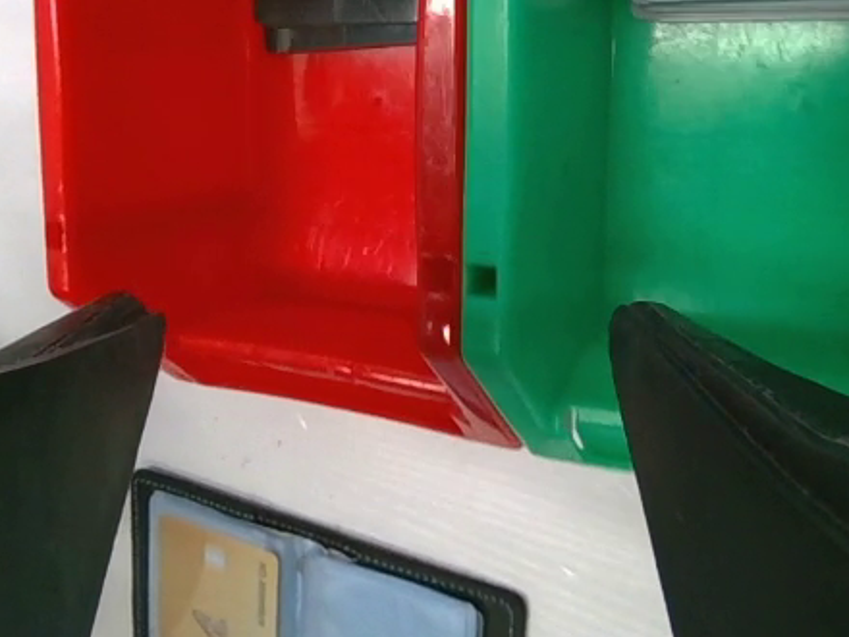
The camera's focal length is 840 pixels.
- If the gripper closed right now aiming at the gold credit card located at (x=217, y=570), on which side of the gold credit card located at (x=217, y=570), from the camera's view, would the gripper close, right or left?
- right
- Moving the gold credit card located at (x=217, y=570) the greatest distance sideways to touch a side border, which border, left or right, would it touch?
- right
